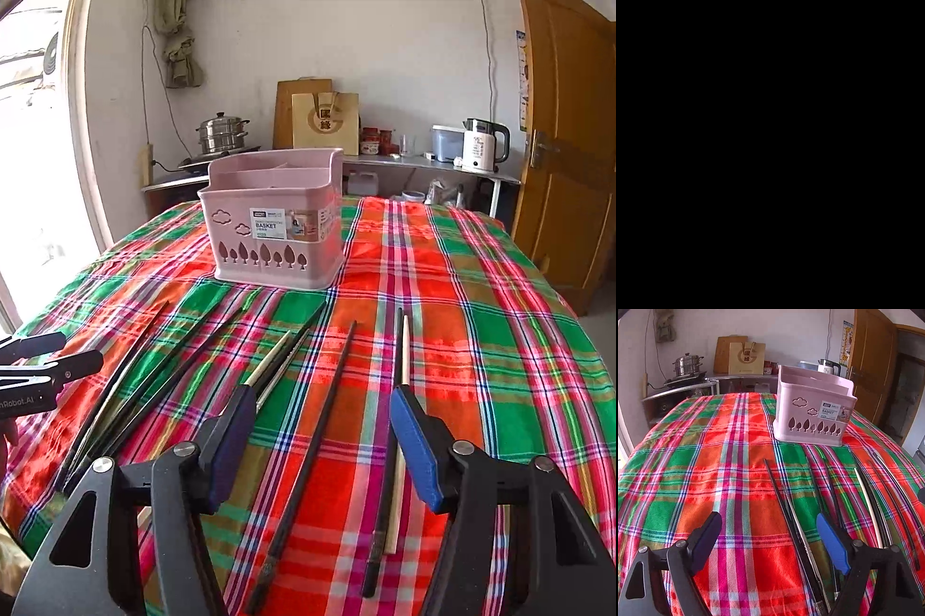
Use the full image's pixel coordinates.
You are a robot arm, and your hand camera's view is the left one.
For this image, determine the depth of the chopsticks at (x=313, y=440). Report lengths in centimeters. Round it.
Depth: 17 centimeters.
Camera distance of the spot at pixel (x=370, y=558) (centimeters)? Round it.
10 centimeters, roughly.
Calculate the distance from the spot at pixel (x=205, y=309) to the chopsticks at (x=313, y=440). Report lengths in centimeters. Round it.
roughly 19 centimeters
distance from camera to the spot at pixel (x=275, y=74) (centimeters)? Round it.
Its depth is about 126 centimeters.
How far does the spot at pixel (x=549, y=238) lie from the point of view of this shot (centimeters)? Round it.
I'd say 103 centimeters.
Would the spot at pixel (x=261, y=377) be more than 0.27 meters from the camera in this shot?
no
